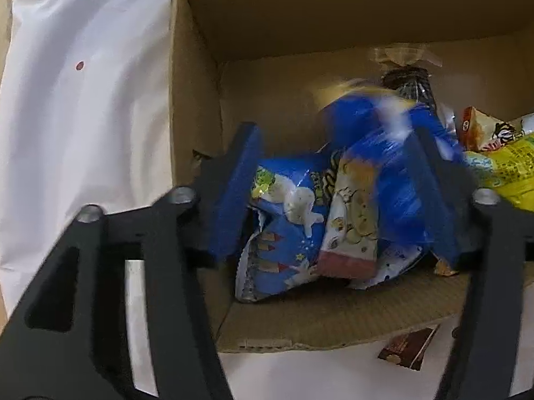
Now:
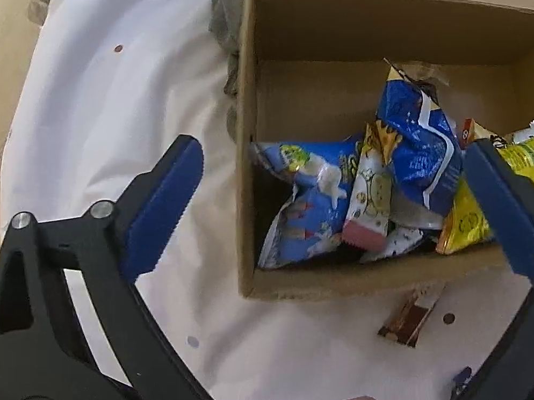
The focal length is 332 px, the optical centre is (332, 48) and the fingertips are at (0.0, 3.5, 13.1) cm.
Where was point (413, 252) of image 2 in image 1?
[410, 273]
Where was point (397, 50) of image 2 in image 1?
[376, 34]
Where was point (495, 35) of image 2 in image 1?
[492, 4]
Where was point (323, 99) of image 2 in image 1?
[295, 99]
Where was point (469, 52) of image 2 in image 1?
[463, 27]
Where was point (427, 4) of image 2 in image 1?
out of view
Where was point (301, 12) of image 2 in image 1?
[246, 5]
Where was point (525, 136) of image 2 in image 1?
out of view
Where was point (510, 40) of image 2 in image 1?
[511, 8]
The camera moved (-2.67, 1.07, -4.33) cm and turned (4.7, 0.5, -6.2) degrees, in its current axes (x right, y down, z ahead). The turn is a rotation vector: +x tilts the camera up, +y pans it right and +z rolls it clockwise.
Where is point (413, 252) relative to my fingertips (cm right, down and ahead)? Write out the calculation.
Same point in image 1: (410, 273)
Lens distortion: too large to triangulate
Depth ≈ 20.2 cm
Right of the camera ≈ 5.9 cm
Down from the camera ≈ 14.8 cm
Offset = (right, down, depth) - fingertips = (5.9, 14.8, 20.2) - (0.0, 3.5, 13.1) = (5.9, 11.3, 7.1) cm
If I closed now, would that point be between the fingertips? no
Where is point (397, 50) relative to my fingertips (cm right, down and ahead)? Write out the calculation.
Same point in image 1: (376, 34)
Lens distortion: small
With the camera's turn undone = (376, 34) rotated by (-4.7, -0.5, 6.2) degrees = (373, 66)
Shift in x = 373 - 397 = -24 px
Pixels from centre = 373 - 332 = 41 px
Depth = (focal length × move right - pixels from centre × move ahead) / shift = (332 × (-2.67) - 41 × (-4.33)) / (-24) = (-886.44 - (-177.53)) / (-24) = -708.91 / (-24) = 29.5 cm
Right of the camera = (x - centre x) × depth / focal length = (397 - 332) × 29.5 / 332 = 5.8 cm
Down from the camera = (y - centre y) × depth / focal length = (50 - 48) × 29.5 / 332 = 0.2 cm
Offset = (right, down, depth) - fingertips = (5.8, 0.2, 29.5) - (0.0, 3.5, 13.1) = (5.8, -3.3, 16.4) cm
If I closed now, would that point be between the fingertips? no
